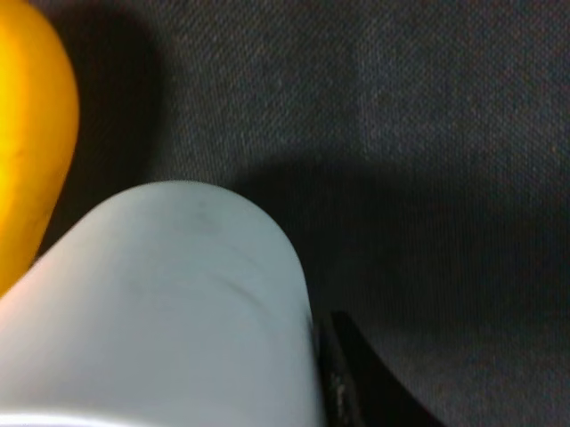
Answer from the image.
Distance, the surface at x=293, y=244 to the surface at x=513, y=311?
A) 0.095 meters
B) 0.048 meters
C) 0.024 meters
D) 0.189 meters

A)

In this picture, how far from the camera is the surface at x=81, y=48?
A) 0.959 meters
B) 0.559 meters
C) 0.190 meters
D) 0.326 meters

C)

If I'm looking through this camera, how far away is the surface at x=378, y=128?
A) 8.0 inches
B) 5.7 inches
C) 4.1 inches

A)

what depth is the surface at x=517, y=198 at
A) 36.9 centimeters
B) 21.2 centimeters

B)

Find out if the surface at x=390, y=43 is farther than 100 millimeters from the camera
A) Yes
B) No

A)

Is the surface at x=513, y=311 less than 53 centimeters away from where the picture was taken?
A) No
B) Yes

B)

